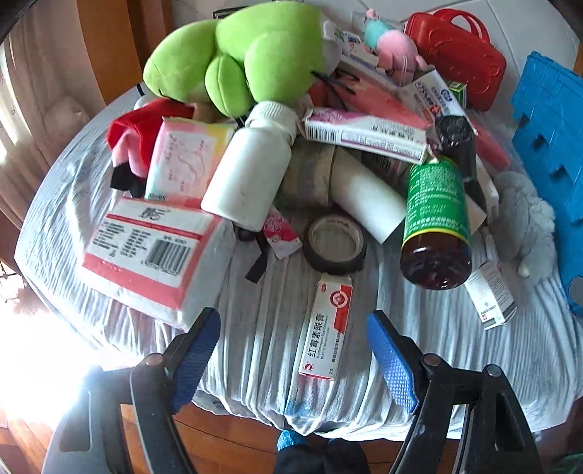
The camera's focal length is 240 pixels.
Where along the depth axis is the spot at pixel (211, 182), counting from the camera?
Options: 73.5 cm | 35.4 cm | 17.1 cm
Answer:
17.1 cm
How far off is the spot at pixel (170, 334) from whoever took this picture?
Options: 25.3 cm | 16.1 cm | 10.3 cm
Answer:
16.1 cm
Could you estimate how far the spot at pixel (394, 100) is from the camera?
Options: 20.0 cm | 11.2 cm
Answer:
20.0 cm
Could you estimate how far the spot at pixel (133, 293) is from the camera?
Options: 19.3 cm | 29.0 cm | 43.8 cm | 12.8 cm
Answer:
12.8 cm
